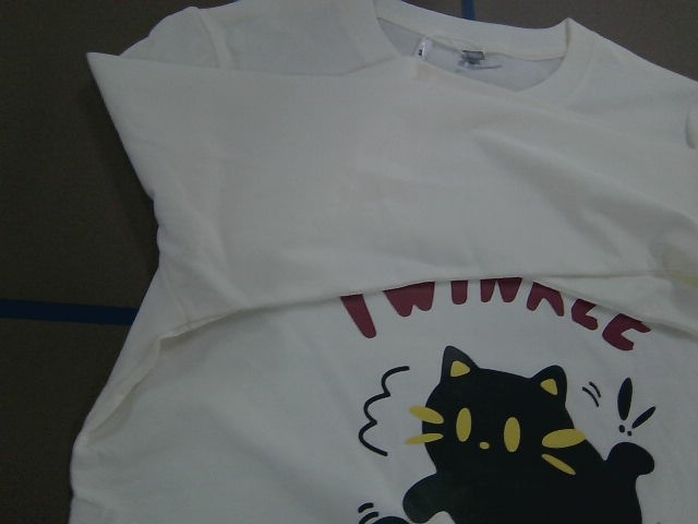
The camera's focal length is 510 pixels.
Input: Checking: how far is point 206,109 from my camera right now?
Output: 0.324 m
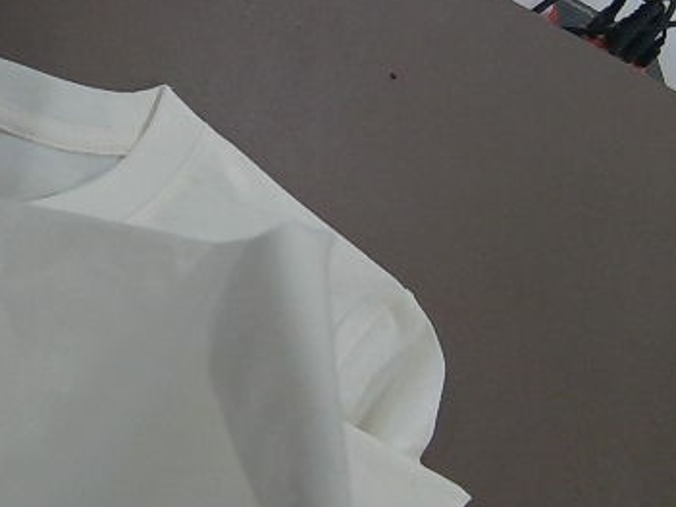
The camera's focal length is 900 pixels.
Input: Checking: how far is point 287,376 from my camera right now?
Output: 0.210 m
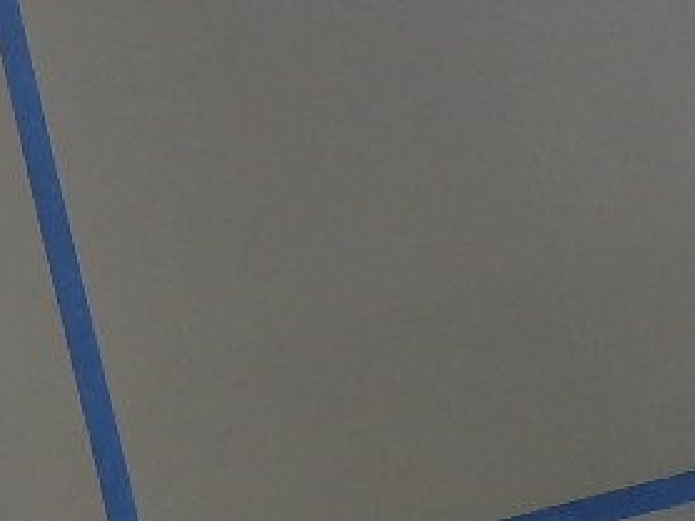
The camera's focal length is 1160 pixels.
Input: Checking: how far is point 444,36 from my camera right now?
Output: 0.410 m
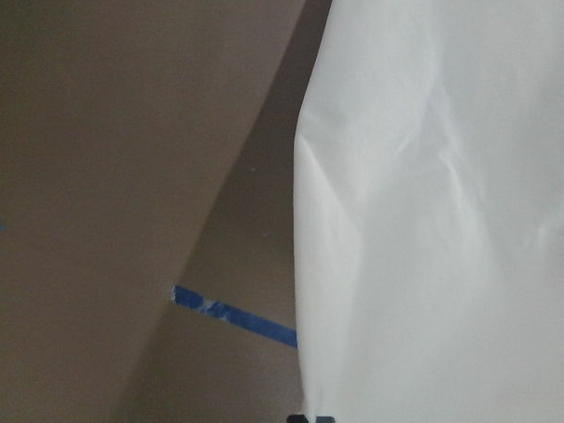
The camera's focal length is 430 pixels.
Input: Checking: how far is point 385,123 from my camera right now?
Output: 0.246 m
